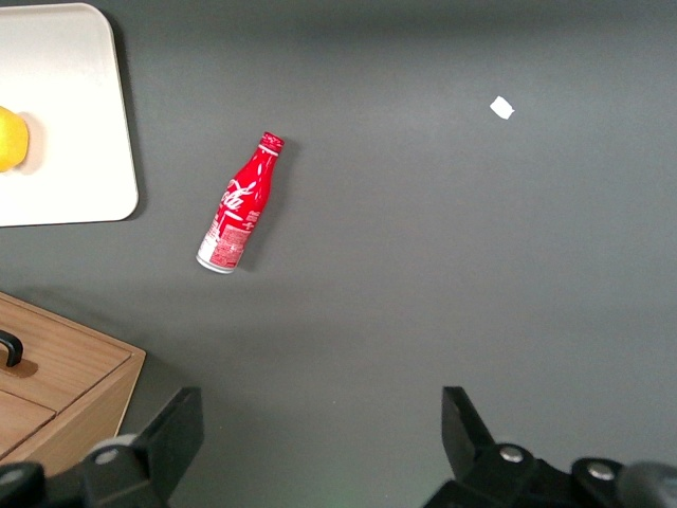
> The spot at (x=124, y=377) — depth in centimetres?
Approx. 53.9 cm
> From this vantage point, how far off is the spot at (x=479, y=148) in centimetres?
Approx. 53.2 cm
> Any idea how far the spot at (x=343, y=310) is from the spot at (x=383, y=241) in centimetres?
Approx. 11.3 cm
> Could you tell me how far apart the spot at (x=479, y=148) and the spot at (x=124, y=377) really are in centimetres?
Approx. 55.9 cm
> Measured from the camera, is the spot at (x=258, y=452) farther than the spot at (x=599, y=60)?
Yes
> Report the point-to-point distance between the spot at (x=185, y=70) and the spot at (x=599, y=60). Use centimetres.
Approx. 52.4 cm
